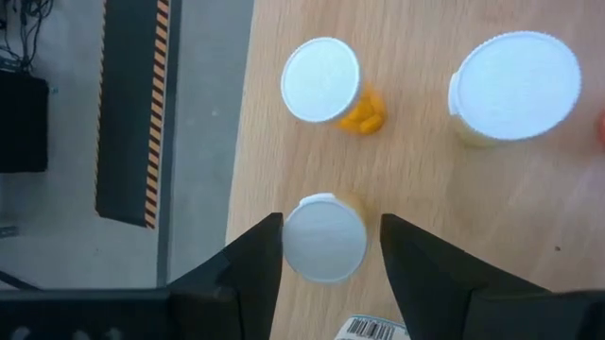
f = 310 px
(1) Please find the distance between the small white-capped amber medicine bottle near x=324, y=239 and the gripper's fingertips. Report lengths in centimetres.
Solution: 1.4 centimetres
